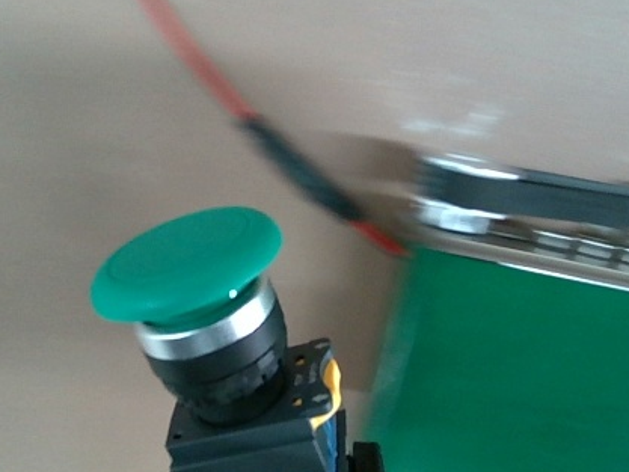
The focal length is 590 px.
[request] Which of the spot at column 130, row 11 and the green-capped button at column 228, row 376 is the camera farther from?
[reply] I think the spot at column 130, row 11.
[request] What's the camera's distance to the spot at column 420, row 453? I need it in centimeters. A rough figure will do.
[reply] Roughly 20 cm from the viewpoint.
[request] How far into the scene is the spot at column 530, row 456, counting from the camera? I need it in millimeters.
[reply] 202 mm.
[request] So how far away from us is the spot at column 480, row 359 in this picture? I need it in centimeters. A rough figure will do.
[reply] Close to 19 cm.
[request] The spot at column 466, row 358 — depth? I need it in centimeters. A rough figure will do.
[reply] Maybe 19 cm.
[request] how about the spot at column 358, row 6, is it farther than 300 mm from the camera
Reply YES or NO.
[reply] NO.
